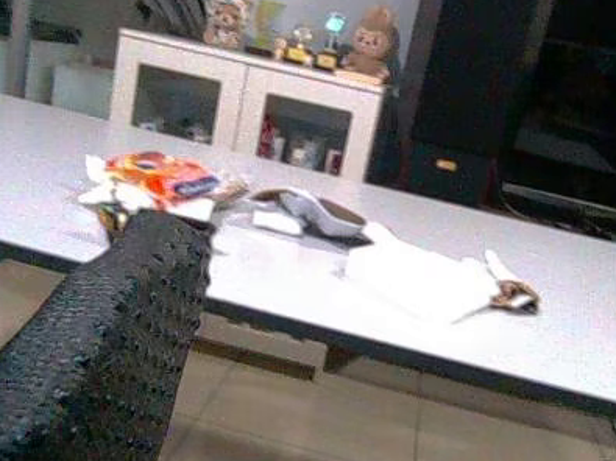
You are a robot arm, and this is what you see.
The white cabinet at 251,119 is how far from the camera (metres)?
1.679 metres.
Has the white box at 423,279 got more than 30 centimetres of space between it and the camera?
Yep.
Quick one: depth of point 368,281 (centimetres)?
Looks like 71.1 centimetres.
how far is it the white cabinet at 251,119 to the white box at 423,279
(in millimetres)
About 1071 millimetres apart.
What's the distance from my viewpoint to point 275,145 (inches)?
Point 275,145 sits about 69.2 inches away.
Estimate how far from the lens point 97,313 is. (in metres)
Around 0.073 metres.
